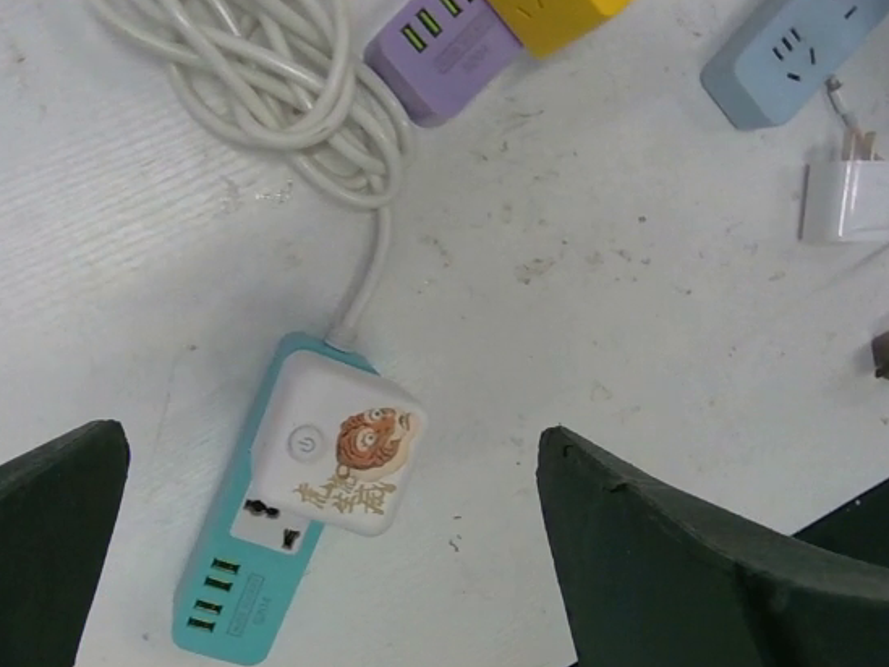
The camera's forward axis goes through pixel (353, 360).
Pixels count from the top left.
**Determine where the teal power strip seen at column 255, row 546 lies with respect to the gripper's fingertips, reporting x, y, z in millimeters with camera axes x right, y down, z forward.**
(-41, 71, 180)

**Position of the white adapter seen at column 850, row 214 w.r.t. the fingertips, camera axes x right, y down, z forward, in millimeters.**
(264, -93, 212)

